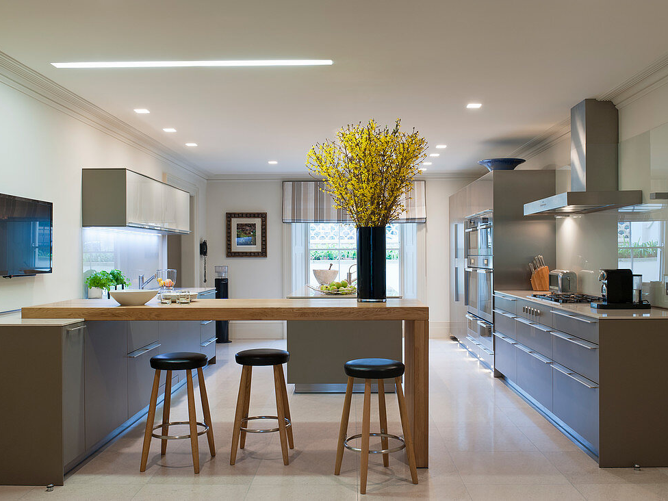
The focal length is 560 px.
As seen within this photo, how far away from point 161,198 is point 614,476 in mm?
4715

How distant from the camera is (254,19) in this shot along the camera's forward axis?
3.06 metres

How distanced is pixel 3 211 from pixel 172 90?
1501 mm

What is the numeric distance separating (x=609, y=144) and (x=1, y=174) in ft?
14.5

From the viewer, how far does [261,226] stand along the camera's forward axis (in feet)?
28.3

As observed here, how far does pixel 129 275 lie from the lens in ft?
19.1

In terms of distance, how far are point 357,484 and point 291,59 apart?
2617 millimetres

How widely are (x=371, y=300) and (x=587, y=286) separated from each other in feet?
8.38

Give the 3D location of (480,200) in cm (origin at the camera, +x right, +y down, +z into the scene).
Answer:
(164, -55, 625)

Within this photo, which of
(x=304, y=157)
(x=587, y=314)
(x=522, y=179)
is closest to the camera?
(x=587, y=314)

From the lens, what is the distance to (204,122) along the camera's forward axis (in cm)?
536

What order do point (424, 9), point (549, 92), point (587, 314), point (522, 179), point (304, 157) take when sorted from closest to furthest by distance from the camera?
point (424, 9) → point (587, 314) → point (549, 92) → point (522, 179) → point (304, 157)

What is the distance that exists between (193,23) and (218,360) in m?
4.62

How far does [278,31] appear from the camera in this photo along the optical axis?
322cm

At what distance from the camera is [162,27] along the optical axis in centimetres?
315

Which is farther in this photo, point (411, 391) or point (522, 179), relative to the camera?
point (522, 179)

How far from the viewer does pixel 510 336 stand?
5.26 m

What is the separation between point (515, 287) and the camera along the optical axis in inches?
225

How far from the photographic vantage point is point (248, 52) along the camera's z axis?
3.54 metres

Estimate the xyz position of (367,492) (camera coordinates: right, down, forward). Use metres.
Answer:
(0.17, 1.25, 2.89)

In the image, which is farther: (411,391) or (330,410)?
(330,410)

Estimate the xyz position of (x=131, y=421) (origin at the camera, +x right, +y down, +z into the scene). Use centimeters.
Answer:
(-149, 126, 417)
